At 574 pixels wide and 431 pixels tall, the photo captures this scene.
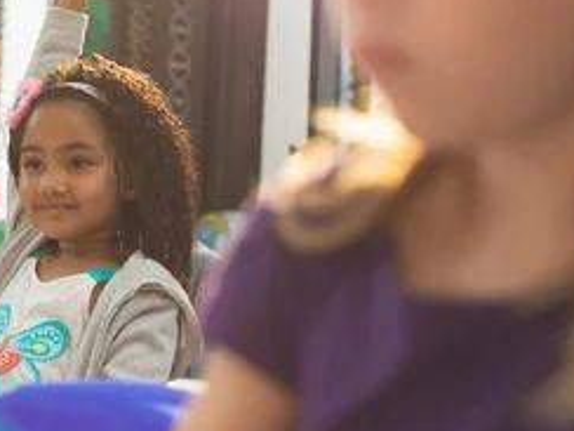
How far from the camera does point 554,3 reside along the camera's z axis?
2.03 ft

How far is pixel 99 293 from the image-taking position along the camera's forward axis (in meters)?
2.42

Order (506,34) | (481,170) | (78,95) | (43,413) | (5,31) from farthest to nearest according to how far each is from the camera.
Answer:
(5,31) > (78,95) > (43,413) > (481,170) > (506,34)

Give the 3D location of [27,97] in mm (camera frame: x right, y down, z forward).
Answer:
(-410, -186, 2609)

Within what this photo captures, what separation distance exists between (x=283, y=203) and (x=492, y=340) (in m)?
0.14

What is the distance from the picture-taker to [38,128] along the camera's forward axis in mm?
2546

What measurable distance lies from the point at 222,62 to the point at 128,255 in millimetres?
3957

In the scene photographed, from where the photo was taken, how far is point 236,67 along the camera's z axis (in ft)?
21.4

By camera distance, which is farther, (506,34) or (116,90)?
(116,90)

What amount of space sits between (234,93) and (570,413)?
5.92 meters

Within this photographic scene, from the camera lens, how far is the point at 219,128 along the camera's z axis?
21.3 feet

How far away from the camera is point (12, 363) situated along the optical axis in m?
2.38

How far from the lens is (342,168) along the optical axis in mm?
776

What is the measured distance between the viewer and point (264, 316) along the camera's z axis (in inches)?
29.3

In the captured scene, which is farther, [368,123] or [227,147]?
[227,147]

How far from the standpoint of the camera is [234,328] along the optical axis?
753mm

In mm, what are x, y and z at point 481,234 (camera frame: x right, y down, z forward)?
(81, 8, 707)

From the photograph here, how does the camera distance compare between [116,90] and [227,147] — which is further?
[227,147]

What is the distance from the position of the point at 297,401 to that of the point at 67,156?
5.91ft

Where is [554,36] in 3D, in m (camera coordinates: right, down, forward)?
(0.10, -0.07, 0.62)

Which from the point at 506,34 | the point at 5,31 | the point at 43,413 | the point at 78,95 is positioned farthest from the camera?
the point at 5,31

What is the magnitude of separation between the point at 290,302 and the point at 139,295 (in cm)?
164

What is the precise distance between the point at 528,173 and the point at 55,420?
63cm
